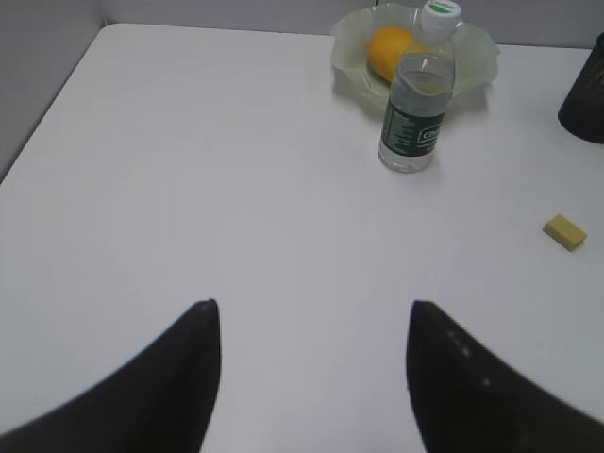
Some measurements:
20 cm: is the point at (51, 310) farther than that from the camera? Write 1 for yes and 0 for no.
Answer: 1
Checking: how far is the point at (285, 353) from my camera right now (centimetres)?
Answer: 36.4 cm.
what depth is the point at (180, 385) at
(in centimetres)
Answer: 8.9 cm.
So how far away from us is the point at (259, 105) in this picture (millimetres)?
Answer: 578 mm.
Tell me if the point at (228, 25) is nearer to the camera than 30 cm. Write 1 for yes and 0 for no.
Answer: 0
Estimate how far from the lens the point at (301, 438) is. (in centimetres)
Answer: 32.4 cm.
